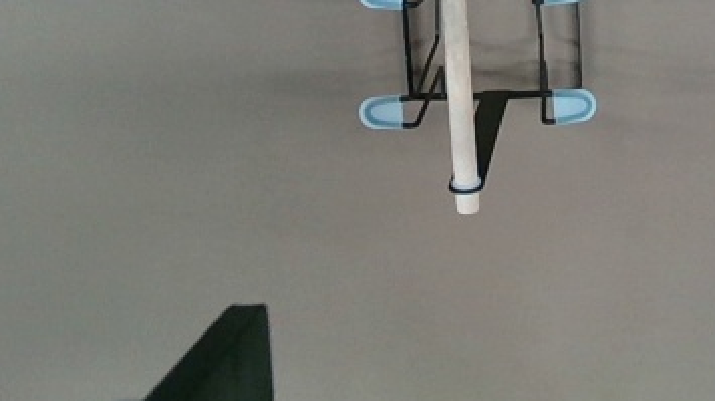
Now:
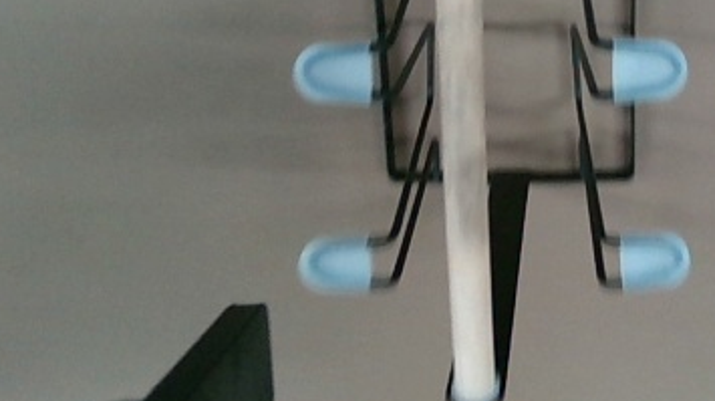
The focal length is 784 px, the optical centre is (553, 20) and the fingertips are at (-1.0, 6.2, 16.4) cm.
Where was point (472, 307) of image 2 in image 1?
[462, 121]
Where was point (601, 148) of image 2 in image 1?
[558, 72]
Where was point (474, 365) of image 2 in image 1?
[465, 165]
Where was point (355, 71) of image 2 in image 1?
out of view
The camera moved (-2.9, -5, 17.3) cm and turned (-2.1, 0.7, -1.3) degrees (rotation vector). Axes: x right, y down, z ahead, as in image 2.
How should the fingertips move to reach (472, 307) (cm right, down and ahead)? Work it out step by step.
In image 1: (462, 121)
Lens distortion: small
Without the rotation = (462, 121) rotated by (2.1, -0.7, 1.3) degrees = (451, 90)
Shift in y = 90 − 307 = -217 px
Pixels from centre = 90 − 20 = 70 px
Depth = (focal length × move down − pixels from centre × move ahead) / shift = (784 × (-5) − 70 × 17.3) / (-217) = (-3920 − 1211) / (-217) = -5131 / (-217) = 23.6 cm
Right of the camera = (x − centre x) × depth / focal length = (472 − 553) × 23.6 / 784 = -2.4 cm
Down from the camera = (y − centre y) × depth / focal length = (307 − 20) × 23.6 / 784 = 8.6 cm
From the fingertips = (right, down, depth) − fingertips = (-2.4, 8.6, 23.6) − (-1.0, 6.2, 16.4) = (-1.4, 2.4, 7.2) cm
If I closed now, would that point be between the fingertips? no
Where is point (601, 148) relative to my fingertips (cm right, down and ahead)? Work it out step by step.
In image 1: (558, 72)
Lens distortion: small
Without the rotation = (558, 72) rotated by (2.1, -0.7, 1.3) degrees = (548, 43)
Shift in y = 43 − 148 = -105 px
Pixels from centre = 43 − 20 = 23 px
Depth = (focal length × move down − pixels from centre × move ahead) / shift = (784 × (-5) − 23 × 17.3) / (-105) = (-3920 − 397.9) / (-105) = -4317.9 / (-105) = 41.1 cm
Right of the camera = (x − centre x) × depth / focal length = (601 − 553) × 41.1 / 784 = 2.5 cm
Down from the camera = (y − centre y) × depth / focal length = (148 − 20) × 41.1 / 784 = 6.7 cm
From the fingertips = (right, down, depth) − fingertips = (2.5, 6.7, 41.1) − (-1.0, 6.2, 16.4) = (3.5, 0.5, 24.7) cm
If I closed now, would that point be between the fingertips? no
